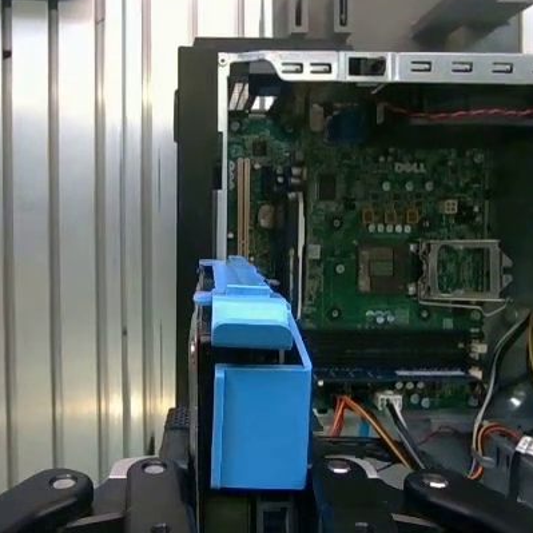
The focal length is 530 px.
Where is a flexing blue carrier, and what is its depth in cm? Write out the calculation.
Position in the image: (261, 420)
Endpoints: (214, 377), (310, 369)
Apparent span = √((310 − 214)² + (377 − 369)²) = 96 px
Real span ≈ 2.0 cm
Depth = focal length × real span ÷ apparent span = 530 × 2.0 ÷ 96 = 11.0 cm
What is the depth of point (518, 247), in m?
0.403
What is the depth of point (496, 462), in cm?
40.6
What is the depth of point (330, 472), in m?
0.112
